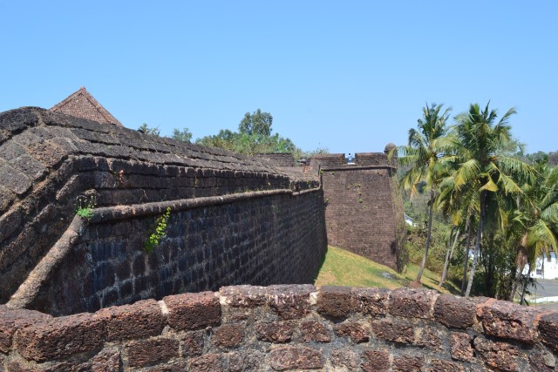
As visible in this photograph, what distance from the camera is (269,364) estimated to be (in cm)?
323

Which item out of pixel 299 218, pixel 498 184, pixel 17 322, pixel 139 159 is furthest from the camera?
pixel 498 184

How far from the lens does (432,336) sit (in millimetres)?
3119

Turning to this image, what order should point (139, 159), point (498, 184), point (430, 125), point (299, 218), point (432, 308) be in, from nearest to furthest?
point (432, 308) < point (139, 159) < point (299, 218) < point (498, 184) < point (430, 125)

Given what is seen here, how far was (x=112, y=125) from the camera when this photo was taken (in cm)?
505

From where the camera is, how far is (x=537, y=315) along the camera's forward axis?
2.81 meters

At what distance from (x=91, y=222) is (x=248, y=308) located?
1.58 metres

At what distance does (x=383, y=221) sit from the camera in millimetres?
24469

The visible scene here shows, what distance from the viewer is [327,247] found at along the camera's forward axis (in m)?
22.4

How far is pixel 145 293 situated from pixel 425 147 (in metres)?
19.7

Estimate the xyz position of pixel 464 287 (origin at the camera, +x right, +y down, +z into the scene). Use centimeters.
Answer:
(933, 509, 2402)

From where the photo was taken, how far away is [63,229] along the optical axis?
3.64 meters

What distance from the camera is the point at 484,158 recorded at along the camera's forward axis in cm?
1811

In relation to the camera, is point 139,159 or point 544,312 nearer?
point 544,312

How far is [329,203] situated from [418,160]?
16.5 ft

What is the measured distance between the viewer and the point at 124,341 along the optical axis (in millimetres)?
2721

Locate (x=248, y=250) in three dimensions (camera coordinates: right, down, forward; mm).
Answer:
(-511, 1097, 8109)

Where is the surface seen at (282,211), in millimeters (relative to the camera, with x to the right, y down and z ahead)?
(71, 592, 11164)

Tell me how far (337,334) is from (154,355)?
1.22 m

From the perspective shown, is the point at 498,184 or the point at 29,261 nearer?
the point at 29,261

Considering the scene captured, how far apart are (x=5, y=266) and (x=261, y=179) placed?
254 inches

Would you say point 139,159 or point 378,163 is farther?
point 378,163

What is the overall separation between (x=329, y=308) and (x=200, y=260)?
3026mm
